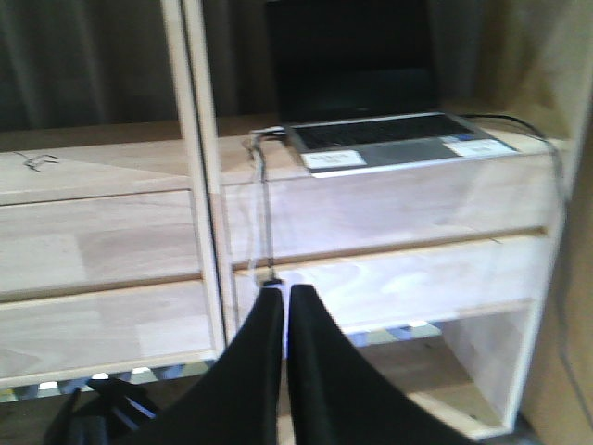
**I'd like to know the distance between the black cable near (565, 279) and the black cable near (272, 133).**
695 mm

